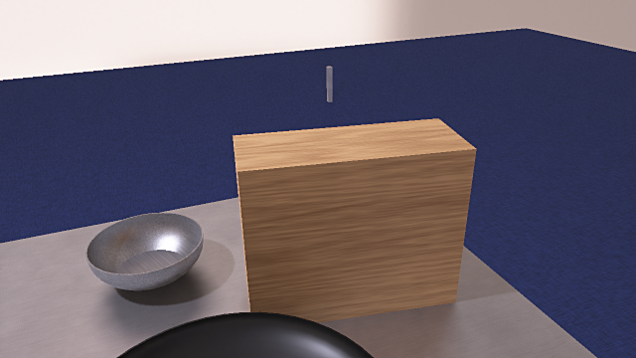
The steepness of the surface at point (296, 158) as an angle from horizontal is 0°.
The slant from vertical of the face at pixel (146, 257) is 89°.
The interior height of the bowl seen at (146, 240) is 3.4 centimeters.
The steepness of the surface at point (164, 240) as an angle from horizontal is 41°.
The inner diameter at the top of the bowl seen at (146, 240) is 11.1 centimeters.
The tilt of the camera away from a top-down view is 64°.
